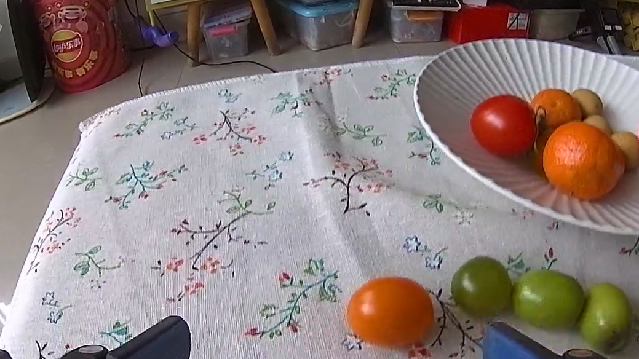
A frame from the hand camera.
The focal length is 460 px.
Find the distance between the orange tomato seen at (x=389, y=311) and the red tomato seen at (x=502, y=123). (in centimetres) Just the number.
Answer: 12.3
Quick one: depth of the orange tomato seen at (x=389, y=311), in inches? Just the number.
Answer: 7.1
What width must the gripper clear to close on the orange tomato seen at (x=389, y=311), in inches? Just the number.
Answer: 1.4
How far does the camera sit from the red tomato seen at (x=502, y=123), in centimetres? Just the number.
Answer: 23.2
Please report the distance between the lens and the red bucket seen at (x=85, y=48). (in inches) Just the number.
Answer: 40.9
